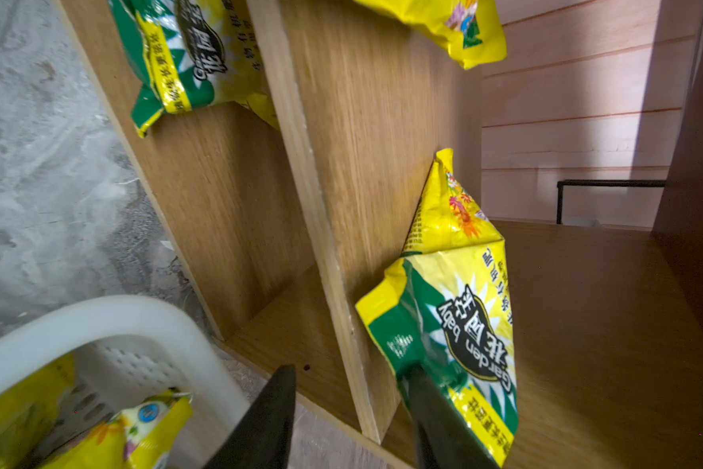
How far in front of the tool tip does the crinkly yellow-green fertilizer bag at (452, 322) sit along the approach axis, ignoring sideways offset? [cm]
2.6 centimetres.
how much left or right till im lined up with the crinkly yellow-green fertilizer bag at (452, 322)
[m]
0.043 metres right.
